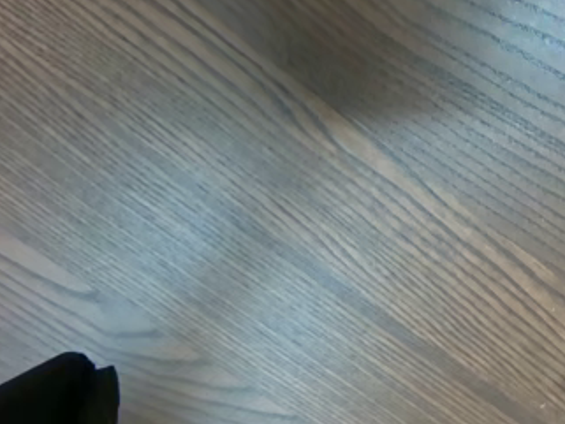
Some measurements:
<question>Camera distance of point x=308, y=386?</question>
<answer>13.0 in.</answer>
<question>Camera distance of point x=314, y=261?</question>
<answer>11.6 in.</answer>
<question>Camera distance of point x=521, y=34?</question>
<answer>8.9 in.</answer>
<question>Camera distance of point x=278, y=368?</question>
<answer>12.9 in.</answer>
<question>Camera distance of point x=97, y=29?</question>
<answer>10.4 in.</answer>
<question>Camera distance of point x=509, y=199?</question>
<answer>10.2 in.</answer>
